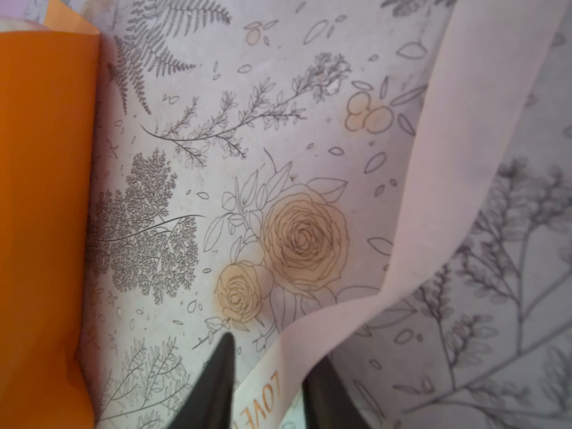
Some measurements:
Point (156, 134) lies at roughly 5.7 in from the camera.
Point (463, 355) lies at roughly 3.1 in from the camera.
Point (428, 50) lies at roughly 3.2 in from the camera.
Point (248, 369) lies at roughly 4.5 in from the camera.
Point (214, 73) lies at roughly 4.9 in from the camera.
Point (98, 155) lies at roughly 6.9 in from the camera.
